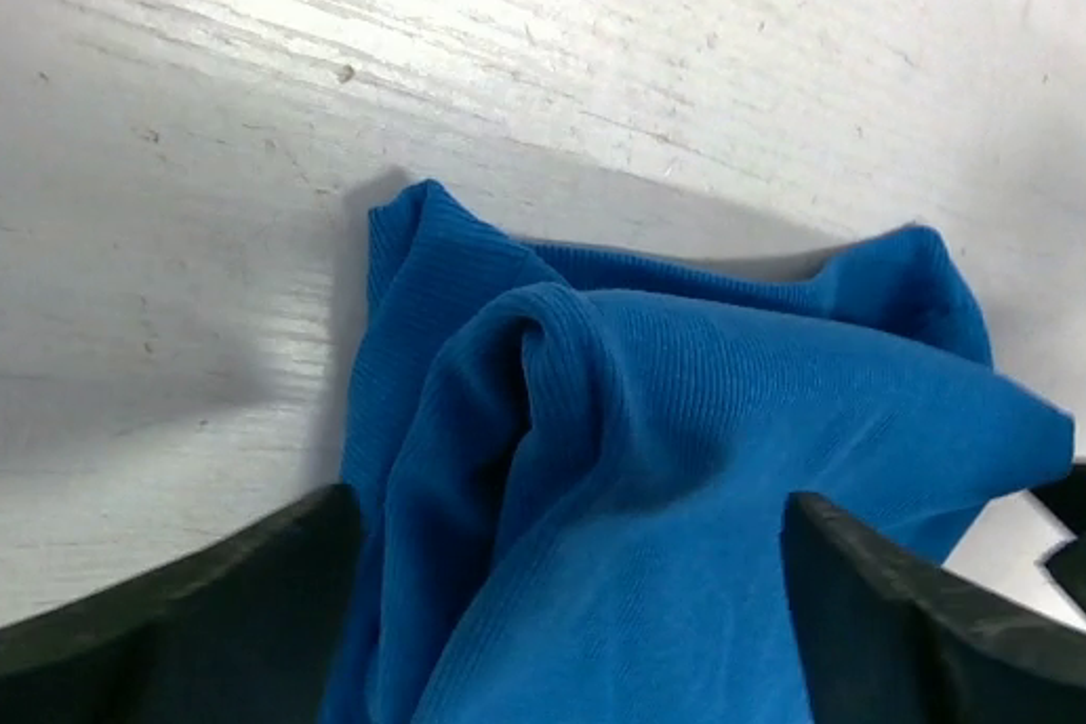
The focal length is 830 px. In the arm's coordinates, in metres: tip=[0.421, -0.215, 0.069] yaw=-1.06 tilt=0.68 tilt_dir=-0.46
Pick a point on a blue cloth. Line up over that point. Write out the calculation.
Blue cloth: at (586, 428)
Going straight down, the gripper lands at: (534, 478)
Offset right in the image ≈ 0.007 m
Offset up in the image ≈ 0.011 m
Image right, in the arm's axes = (cos(yaw), sin(yaw)) = (cos(-1.06), sin(-1.06)) = (0.489, -0.872)
Image up, in the arm's axes = (-sin(yaw), cos(yaw)) = (0.872, 0.489)
Move = offset right · image right + offset up · image up = 0.007 · (0.489, -0.872) + 0.011 · (0.872, 0.489) = (0.013, -0.001) m
New position = tip + move = (0.421, -0.215) + (0.013, -0.001) = (0.434, -0.216) m
Distance to move = √(0.013² + (-0.001)²) = 0.013 m
Lined up already (within 0.02 m)? 0.013 < 0.02, so yes
